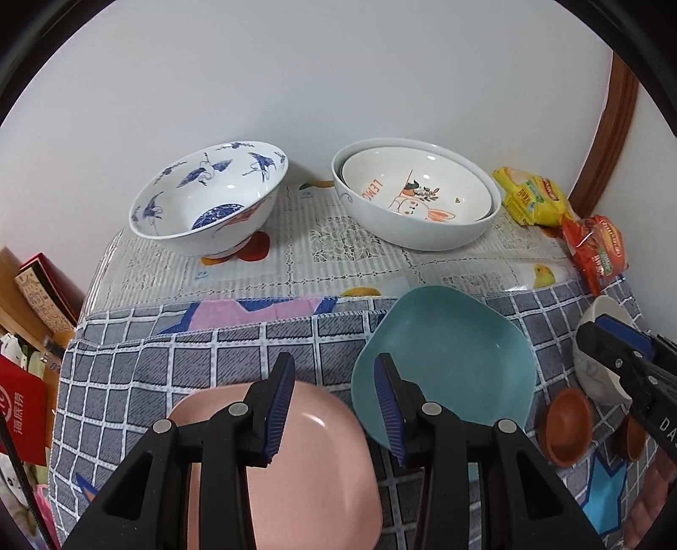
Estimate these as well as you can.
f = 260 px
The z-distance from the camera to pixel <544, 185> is 30.4 centimetres.
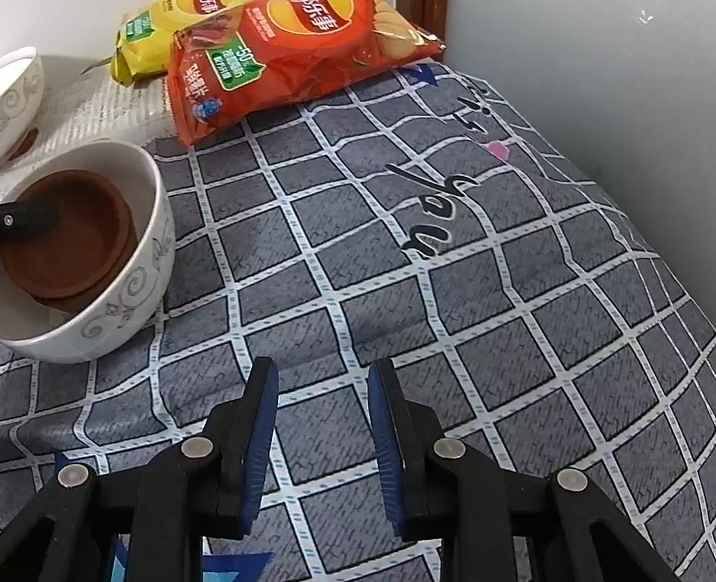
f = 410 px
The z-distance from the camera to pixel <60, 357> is 14.3 centimetres.
